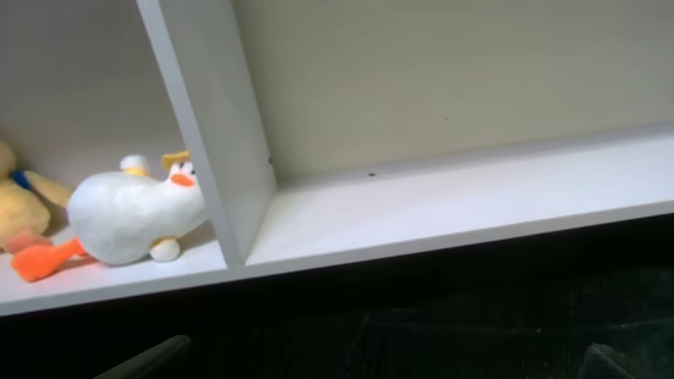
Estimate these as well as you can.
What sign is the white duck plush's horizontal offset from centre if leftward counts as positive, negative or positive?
Positive.
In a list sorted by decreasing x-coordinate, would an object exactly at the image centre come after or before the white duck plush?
Before.
